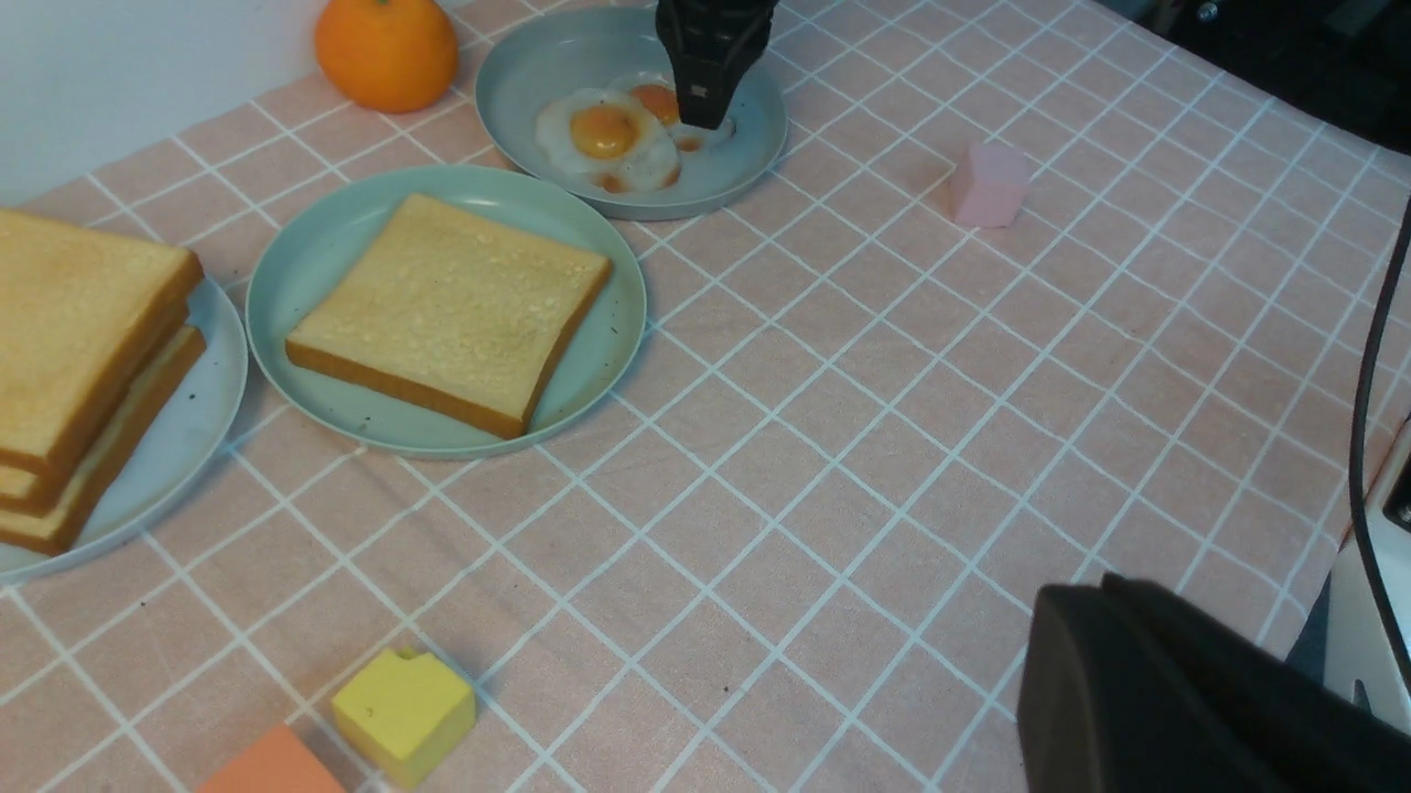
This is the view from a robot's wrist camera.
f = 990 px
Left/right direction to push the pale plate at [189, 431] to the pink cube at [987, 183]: right.
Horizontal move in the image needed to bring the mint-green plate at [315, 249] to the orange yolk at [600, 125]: right.
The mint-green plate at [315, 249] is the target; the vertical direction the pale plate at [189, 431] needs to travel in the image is up.
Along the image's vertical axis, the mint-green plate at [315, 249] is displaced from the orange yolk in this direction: down.
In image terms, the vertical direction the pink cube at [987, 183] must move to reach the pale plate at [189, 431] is down.
